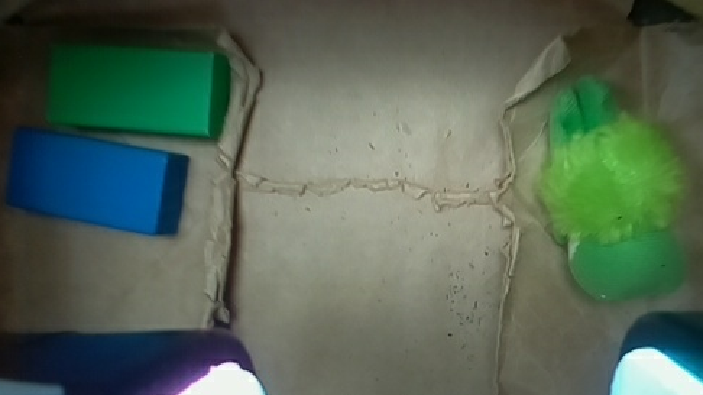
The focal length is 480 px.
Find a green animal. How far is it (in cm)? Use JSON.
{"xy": [612, 191], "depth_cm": 15.0}
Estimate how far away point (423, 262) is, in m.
0.178
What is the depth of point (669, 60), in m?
0.165
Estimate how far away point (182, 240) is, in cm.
17.5
